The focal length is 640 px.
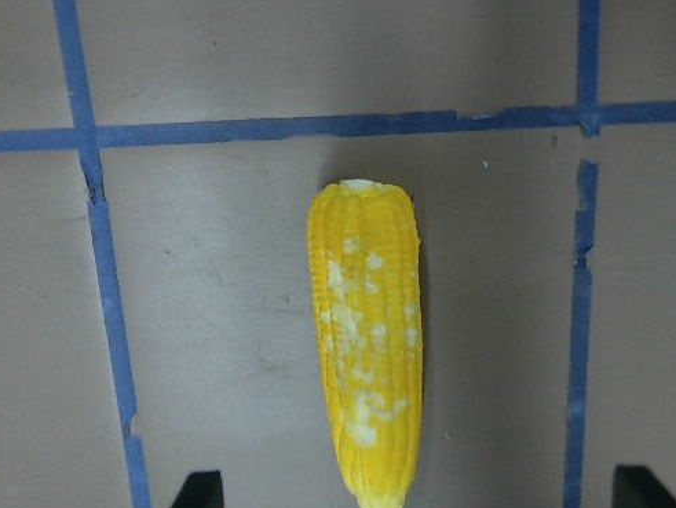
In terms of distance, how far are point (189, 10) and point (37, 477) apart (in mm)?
251

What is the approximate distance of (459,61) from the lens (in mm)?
281

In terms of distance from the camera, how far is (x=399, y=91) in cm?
28.5

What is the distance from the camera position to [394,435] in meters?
0.29

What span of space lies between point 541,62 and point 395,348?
14.3 centimetres

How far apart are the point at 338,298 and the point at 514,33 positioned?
13.9cm

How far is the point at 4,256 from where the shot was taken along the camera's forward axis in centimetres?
31.0

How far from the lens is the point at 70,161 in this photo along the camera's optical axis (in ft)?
0.97

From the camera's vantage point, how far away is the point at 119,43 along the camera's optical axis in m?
0.28

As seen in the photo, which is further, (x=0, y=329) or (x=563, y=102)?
(x=0, y=329)

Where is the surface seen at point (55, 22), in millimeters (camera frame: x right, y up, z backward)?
(-122, 100, -280)

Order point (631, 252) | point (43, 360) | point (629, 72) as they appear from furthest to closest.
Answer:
1. point (43, 360)
2. point (631, 252)
3. point (629, 72)

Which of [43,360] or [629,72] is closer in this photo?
[629,72]

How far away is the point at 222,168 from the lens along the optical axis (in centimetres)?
29.6

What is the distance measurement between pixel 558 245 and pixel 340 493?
17.5cm

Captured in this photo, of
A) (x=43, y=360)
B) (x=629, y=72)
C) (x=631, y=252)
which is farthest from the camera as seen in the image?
(x=43, y=360)

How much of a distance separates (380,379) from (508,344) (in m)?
0.08

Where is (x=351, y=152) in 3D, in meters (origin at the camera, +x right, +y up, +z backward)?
(0.006, 0.047, -0.293)

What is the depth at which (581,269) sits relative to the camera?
1.006 ft

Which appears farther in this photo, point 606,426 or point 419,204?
point 606,426

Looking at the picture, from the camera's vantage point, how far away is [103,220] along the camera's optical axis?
305 millimetres

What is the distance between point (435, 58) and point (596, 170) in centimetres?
9.2

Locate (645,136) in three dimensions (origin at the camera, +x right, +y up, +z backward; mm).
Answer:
(142, 54, -288)
